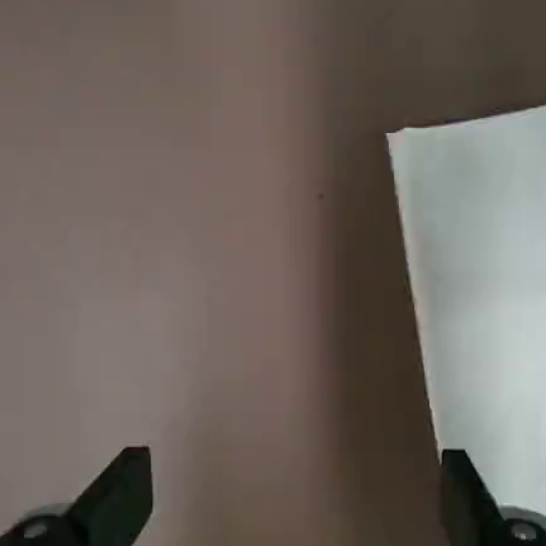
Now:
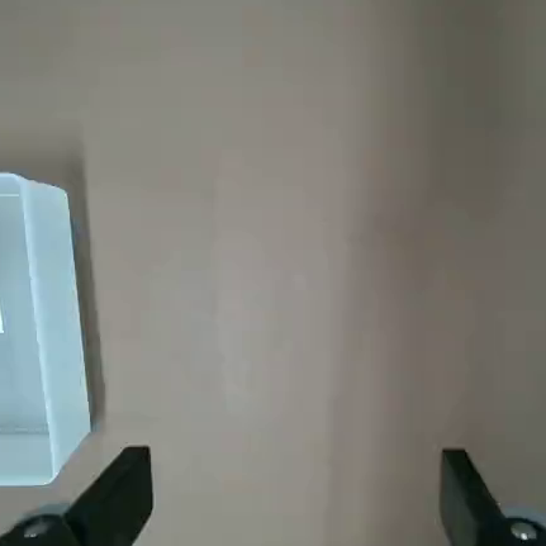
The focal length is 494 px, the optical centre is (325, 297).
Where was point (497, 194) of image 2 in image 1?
[218, 219]
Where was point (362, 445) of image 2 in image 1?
hidden
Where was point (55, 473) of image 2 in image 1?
out of view
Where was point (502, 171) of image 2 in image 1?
[219, 190]
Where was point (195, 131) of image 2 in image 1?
out of view
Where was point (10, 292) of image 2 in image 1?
out of view
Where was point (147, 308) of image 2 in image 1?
out of view
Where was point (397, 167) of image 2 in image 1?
[86, 201]
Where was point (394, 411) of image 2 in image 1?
hidden
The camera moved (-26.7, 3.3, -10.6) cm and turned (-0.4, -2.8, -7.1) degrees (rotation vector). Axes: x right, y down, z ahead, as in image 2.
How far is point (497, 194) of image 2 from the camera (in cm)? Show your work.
Match in image 1: (218, 219)
Lens distortion: small
With the camera's turn undone = (218, 219) rotated by (0.4, 2.8, 7.1) degrees = (253, 205)
Shift in x = 253 − 497 = -244 px
Pixels from centre = 253 − 325 = -72 px
Depth = (focal length × move right − pixels from centre × move ahead) ÷ shift = (494 × (-26.7) − (-72) × (-10.6)) ÷ (-244) = (-13189.8 − 763.2) ÷ (-244) = -13953 ÷ (-244) = 57.2 cm
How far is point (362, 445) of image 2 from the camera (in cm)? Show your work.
Match in image 1: hidden, so can't triangulate
Depth by eye ≈ 61.2 cm
